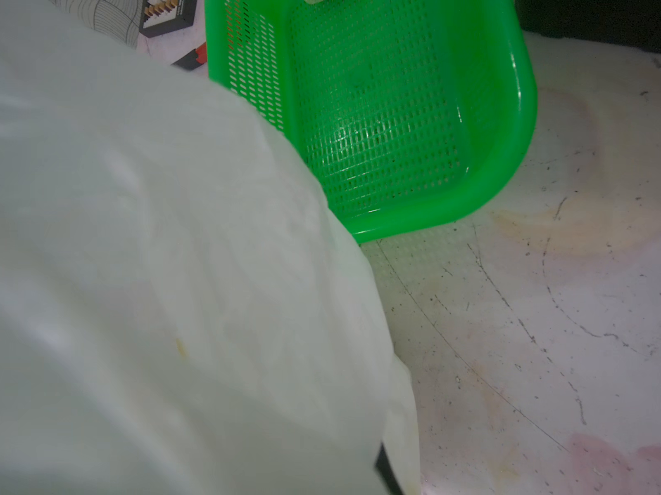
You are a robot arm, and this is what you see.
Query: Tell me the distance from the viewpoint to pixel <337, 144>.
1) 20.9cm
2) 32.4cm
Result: 2)
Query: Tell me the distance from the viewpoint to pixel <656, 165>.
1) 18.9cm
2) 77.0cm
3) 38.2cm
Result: 1)
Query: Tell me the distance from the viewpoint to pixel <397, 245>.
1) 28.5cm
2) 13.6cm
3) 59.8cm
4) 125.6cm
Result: 1)
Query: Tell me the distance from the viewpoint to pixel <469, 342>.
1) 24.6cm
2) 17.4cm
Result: 1)
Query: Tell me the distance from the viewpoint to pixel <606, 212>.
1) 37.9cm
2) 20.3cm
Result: 2)
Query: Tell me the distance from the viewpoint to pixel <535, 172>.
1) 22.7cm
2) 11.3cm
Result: 1)
